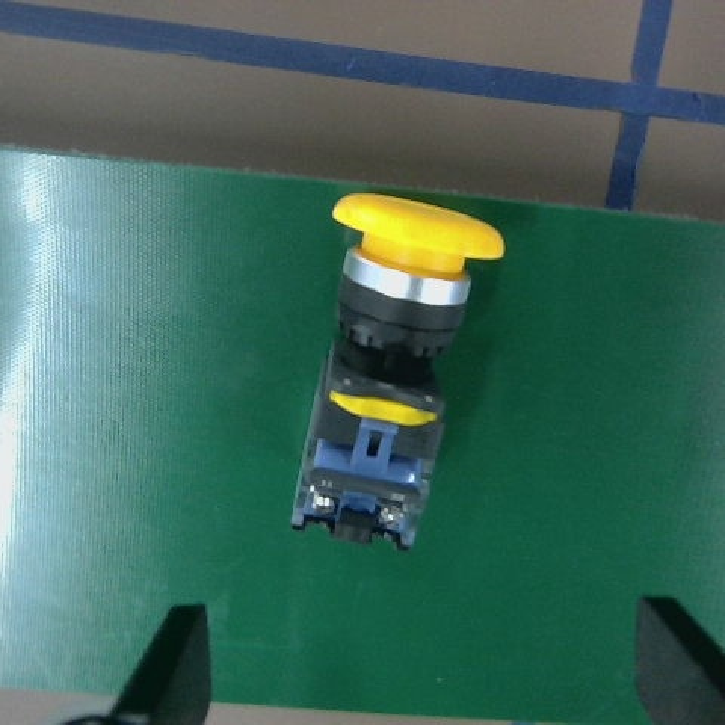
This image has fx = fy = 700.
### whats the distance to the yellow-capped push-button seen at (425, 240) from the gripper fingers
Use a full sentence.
From the fingertips, the distance to the yellow-capped push-button seen at (425, 240) comes to 0.086 metres.

